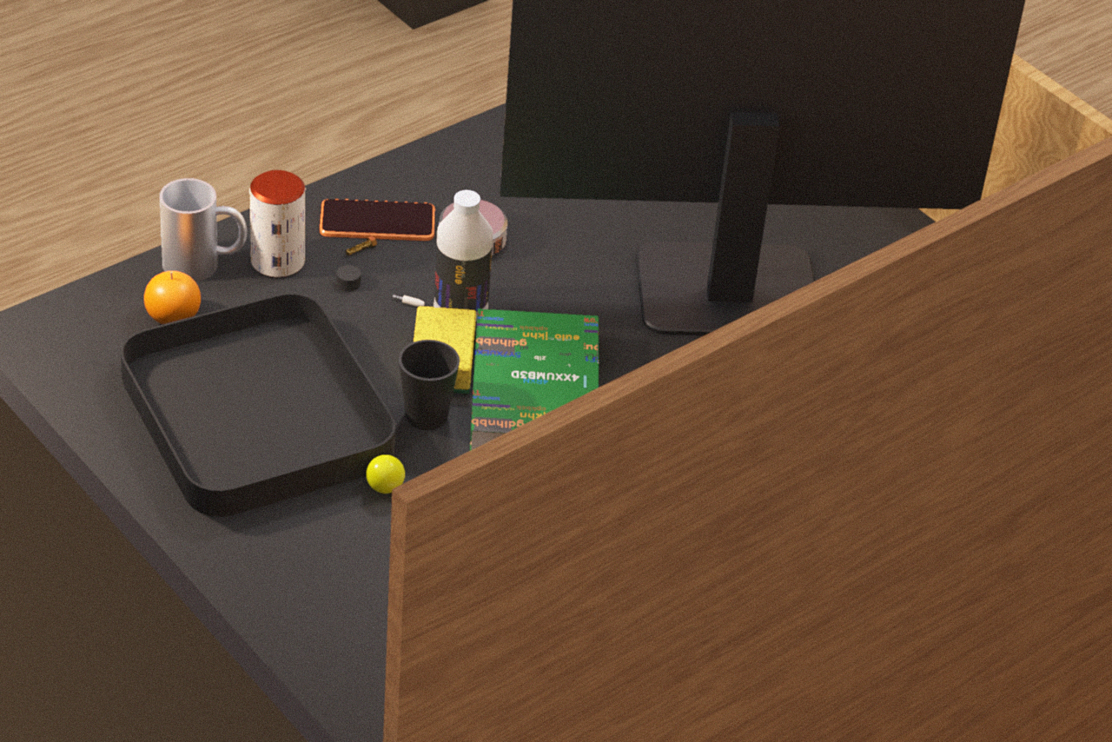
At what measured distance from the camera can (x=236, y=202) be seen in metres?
4.705

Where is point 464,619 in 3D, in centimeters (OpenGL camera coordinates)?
(-7.9, -21.5, -226.4)

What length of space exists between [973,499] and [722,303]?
55.9cm

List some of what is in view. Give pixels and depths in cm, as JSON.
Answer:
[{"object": "phone", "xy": [377, 220], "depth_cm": 329.9}, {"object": "can", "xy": [277, 223], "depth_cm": 315.4}]

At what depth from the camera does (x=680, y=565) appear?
2.449m

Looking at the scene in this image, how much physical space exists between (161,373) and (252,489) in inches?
9.79

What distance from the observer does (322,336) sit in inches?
123.50

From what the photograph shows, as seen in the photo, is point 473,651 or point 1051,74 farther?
point 1051,74

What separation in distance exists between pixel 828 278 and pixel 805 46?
27.98 inches

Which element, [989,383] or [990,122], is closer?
[989,383]

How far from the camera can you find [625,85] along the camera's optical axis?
9.942ft

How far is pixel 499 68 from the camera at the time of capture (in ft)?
16.613

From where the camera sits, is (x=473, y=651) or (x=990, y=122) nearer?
(x=473, y=651)

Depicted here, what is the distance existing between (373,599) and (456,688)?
52.5 cm

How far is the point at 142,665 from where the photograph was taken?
2607mm

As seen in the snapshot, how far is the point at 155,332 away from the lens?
3.075 meters

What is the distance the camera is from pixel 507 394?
3.037 m

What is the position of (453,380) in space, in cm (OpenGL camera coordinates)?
(-11.6, -1.1, -299.4)
